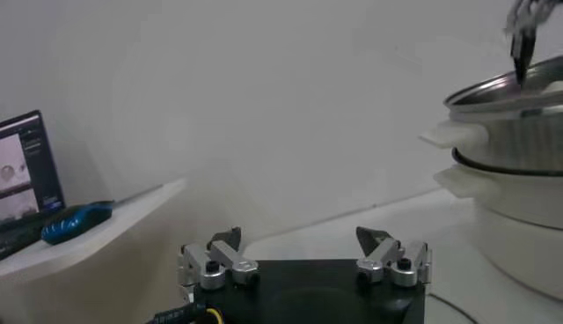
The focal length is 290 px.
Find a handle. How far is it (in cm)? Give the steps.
Location: (454, 134)
Edges: (421, 134), (487, 134)
Apparent size = 487 - 421 = 66 px
Real size: about 7.2 cm
Distance from the camera = focal length * real size / apparent size = 290 * 7.2 / 66 = 31.6 cm
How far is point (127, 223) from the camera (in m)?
0.428
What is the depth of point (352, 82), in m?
0.622
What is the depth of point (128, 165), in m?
0.718
